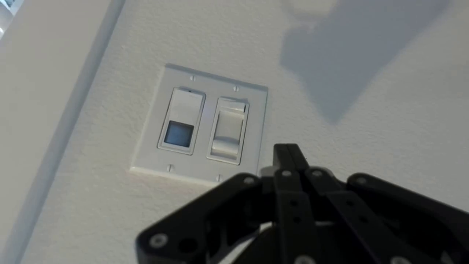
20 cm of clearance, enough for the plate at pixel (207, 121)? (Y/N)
Y
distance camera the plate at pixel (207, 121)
about 26.7 cm
